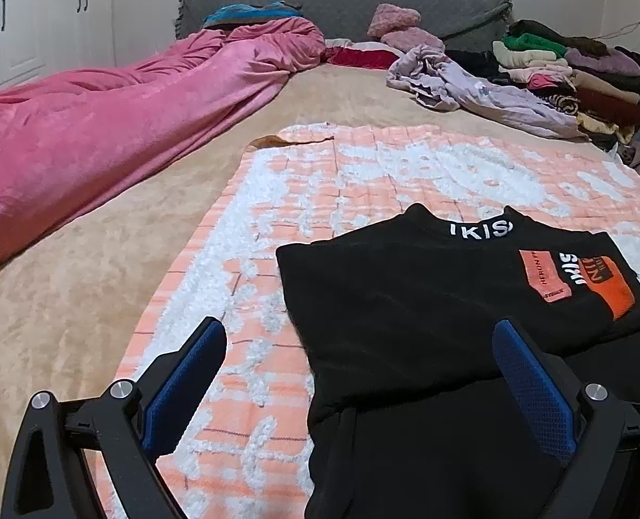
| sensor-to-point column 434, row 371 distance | 201 millimeters |
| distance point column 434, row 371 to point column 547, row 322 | 117 millimeters |
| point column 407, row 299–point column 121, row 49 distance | 2926 millimeters |
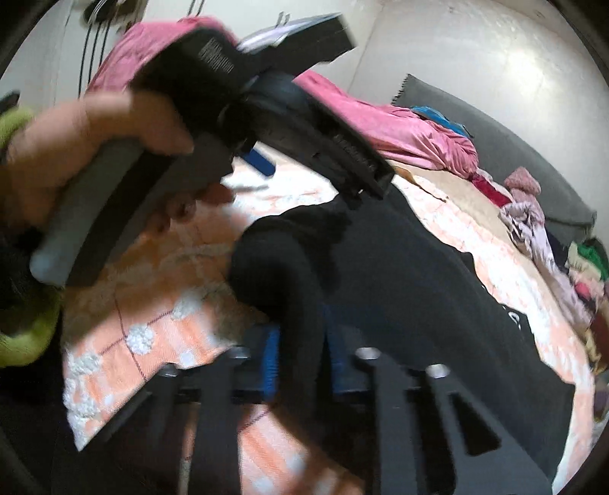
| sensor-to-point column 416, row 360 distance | 112 millimeters |
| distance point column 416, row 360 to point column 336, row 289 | 65 millimeters |
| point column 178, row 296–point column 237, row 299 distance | 38 millimeters |
